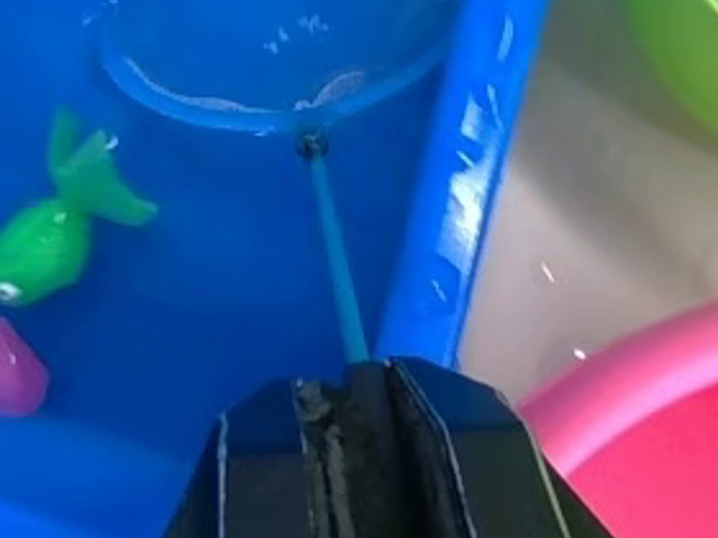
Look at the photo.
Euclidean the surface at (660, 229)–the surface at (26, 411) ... 123 mm.
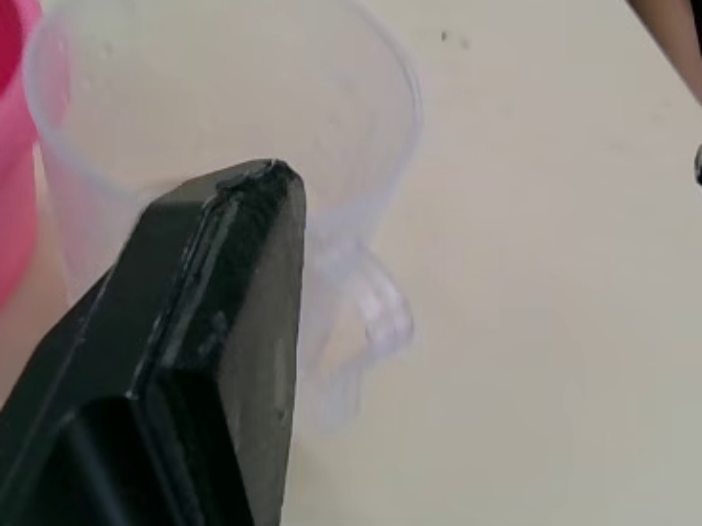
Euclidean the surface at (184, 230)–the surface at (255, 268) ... 7 mm.
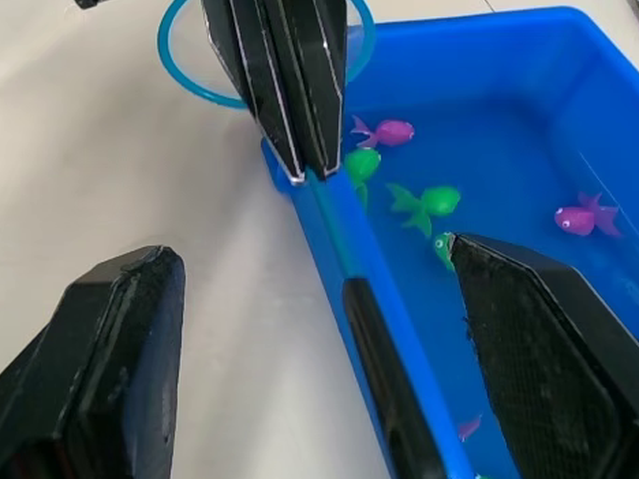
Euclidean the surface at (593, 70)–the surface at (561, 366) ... 300 mm.
